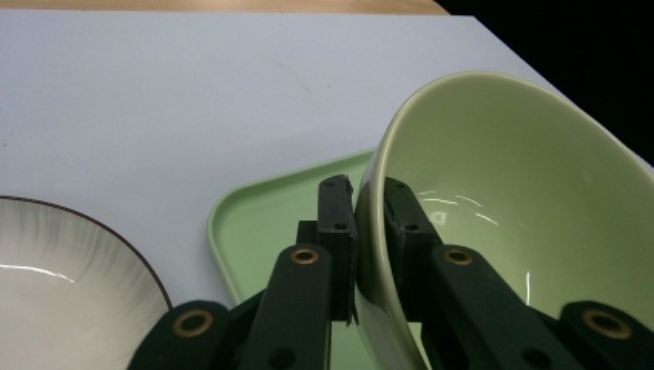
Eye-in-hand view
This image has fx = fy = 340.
**How far is the bowl at pixel column 509, row 201 away from the surface at column 119, row 227?**
214 mm.

**Check if the surface at column 62, row 171 is closer to camera than the bowl at pixel column 509, row 201.**
No.

**What distance is the surface at column 119, row 227 from the camera at?**
194 mm.

**From the camera, how far is the surface at column 380, row 68?**
392 mm.

**Which of these two is further from the camera: the surface at column 412, row 39, the surface at column 167, row 20?**
The surface at column 412, row 39.

**Would you say the surface at column 171, row 136 or the surface at column 300, row 134 is farther from the camera?**
The surface at column 300, row 134.

